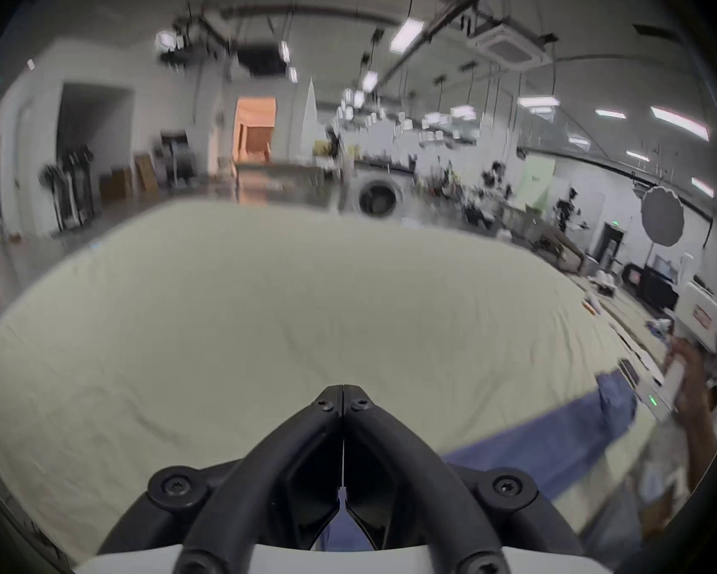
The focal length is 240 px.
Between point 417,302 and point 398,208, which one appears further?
point 398,208

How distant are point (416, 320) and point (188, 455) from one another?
38.5 cm

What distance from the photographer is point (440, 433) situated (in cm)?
23.4

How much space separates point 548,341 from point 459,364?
0.31 metres

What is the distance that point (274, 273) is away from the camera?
45.2 cm

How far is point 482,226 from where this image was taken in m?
4.75

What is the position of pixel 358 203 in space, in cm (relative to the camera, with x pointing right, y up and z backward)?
(0.8, 76.4, -209.8)

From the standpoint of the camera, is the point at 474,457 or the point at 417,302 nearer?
the point at 474,457

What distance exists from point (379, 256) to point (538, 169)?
610.2 cm

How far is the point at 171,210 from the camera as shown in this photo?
66.4cm

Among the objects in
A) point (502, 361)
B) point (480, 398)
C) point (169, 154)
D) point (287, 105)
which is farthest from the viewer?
point (287, 105)

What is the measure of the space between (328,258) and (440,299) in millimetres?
273

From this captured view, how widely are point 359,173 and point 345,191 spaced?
0.22 meters

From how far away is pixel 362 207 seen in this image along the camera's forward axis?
2145 mm

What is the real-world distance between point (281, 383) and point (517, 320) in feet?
1.75

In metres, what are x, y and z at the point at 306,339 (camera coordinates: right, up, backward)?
(-0.071, -0.073, -0.322)

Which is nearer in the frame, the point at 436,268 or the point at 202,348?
the point at 202,348

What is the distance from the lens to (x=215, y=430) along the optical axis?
17.7 cm

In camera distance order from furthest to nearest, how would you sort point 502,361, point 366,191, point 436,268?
point 366,191
point 436,268
point 502,361

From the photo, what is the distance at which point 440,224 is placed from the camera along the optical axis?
4.18 meters

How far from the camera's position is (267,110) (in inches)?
200.99

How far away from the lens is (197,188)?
373.8 centimetres

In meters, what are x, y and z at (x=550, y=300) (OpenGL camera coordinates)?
(0.663, -0.049, -0.655)
